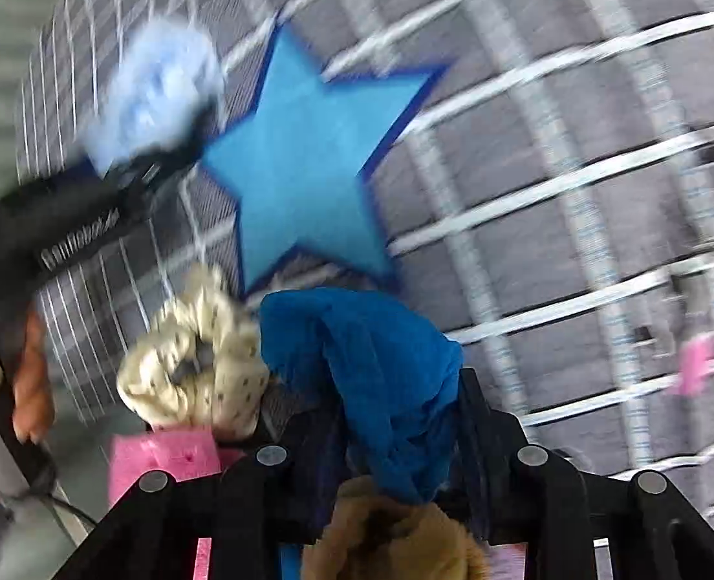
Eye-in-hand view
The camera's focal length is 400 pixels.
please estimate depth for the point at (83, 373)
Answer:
31.1 cm
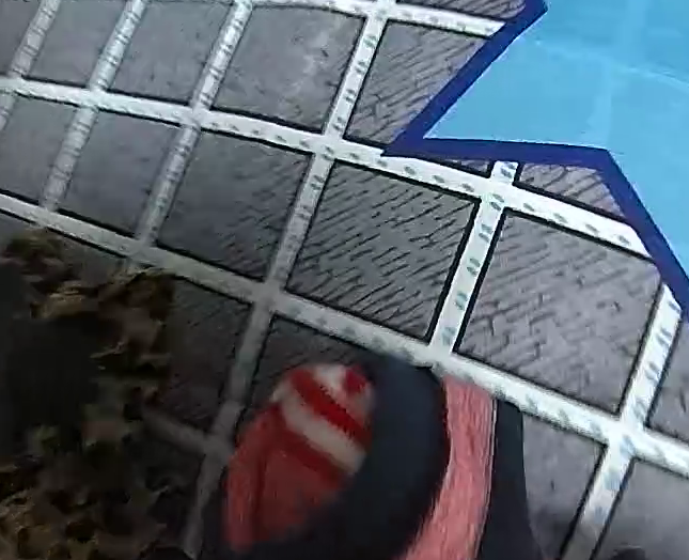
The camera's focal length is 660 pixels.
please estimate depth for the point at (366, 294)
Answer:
13.2 cm
